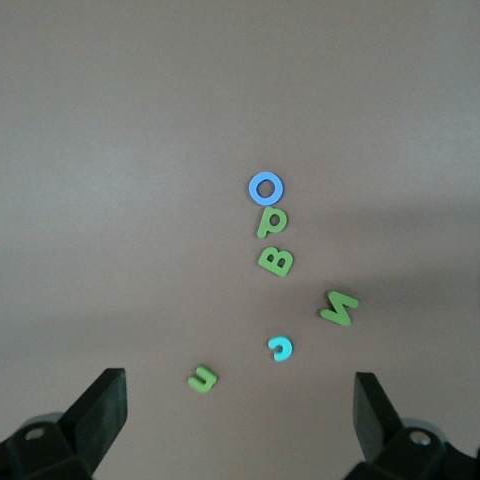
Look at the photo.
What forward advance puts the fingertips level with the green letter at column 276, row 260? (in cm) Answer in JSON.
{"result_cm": 22.9}
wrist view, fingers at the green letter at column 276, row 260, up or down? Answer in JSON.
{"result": "up"}
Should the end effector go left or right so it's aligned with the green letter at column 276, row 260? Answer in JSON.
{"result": "right"}
